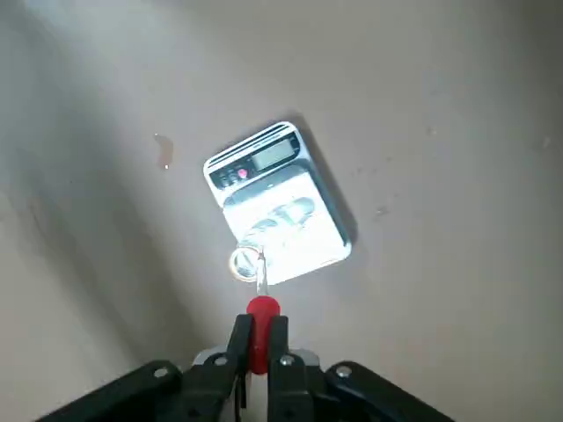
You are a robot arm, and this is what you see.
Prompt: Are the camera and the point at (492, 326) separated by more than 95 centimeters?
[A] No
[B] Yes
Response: [A]

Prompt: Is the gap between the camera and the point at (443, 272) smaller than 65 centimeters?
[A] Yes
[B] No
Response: [A]

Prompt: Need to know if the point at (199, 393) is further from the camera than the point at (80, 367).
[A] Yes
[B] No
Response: [B]

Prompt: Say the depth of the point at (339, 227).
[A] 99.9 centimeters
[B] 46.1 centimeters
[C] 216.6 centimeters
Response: [B]

